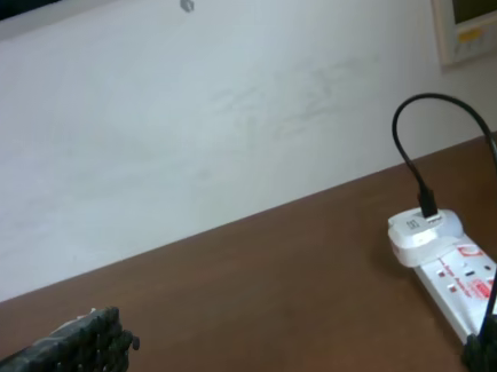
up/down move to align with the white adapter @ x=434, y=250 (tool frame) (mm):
down by 132
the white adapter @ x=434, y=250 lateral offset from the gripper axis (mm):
right by 129
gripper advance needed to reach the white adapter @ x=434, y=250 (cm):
23.9
